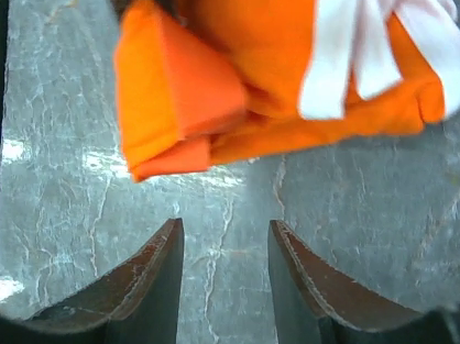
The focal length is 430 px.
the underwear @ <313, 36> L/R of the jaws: right
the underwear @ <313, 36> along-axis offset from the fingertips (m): 0.08
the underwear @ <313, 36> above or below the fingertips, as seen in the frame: above
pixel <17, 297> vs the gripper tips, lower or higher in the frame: lower
